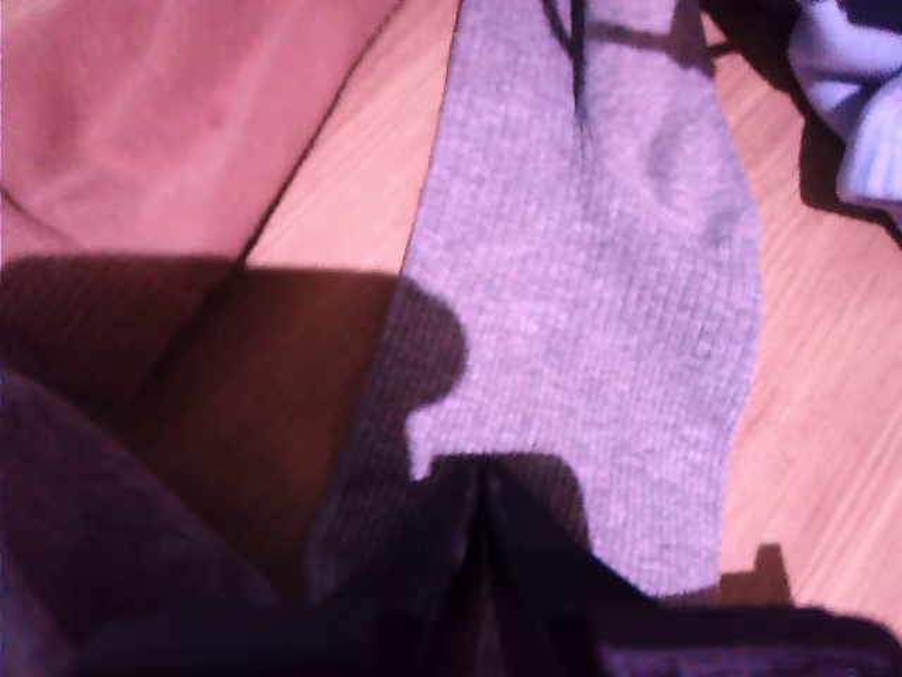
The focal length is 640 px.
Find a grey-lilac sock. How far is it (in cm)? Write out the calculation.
Position in the image: (587, 236)
Endpoints: (402, 283), (755, 342)
Span in the image = √((755 - 402)² + (342 - 283)²) = 358 px
Actual span ≈ 7.9 cm
Depth = focal length × actual span / span in the image = 640 × 7.9 / 358 = 14.1 cm
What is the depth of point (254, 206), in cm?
13.3
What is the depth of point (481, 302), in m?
0.14
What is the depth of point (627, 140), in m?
0.15
